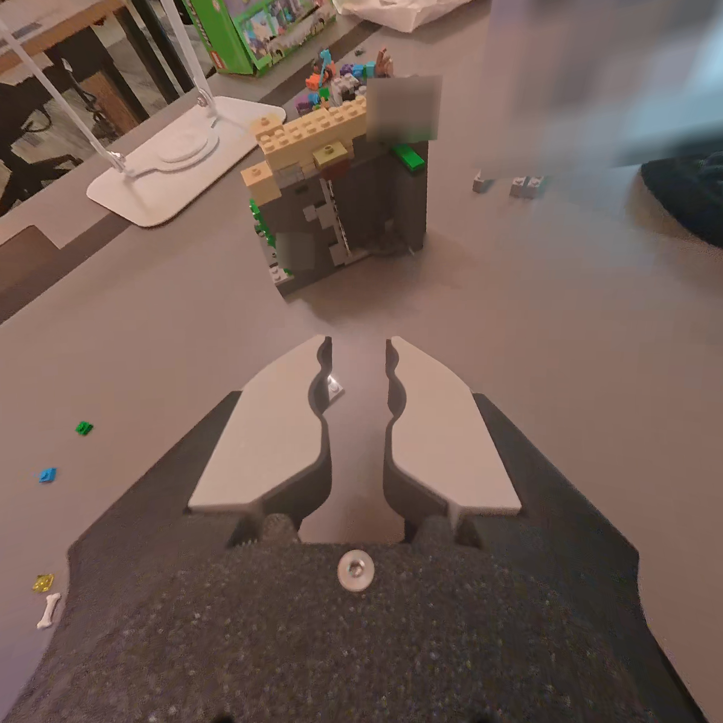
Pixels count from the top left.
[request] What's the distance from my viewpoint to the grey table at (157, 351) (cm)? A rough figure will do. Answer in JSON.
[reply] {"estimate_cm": 24}
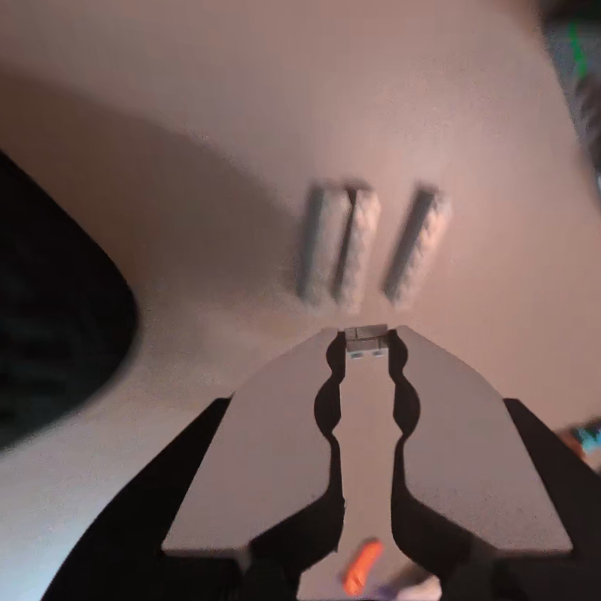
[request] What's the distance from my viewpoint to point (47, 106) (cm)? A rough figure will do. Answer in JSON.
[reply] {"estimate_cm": 13}
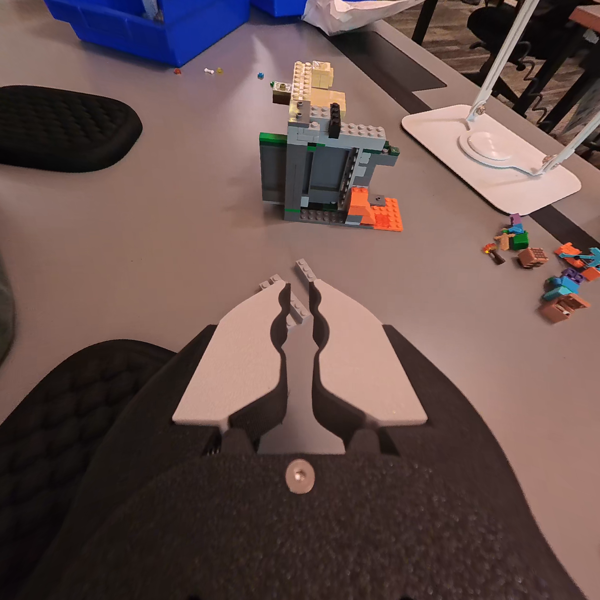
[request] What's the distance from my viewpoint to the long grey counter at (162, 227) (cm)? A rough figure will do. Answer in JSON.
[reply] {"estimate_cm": 25}
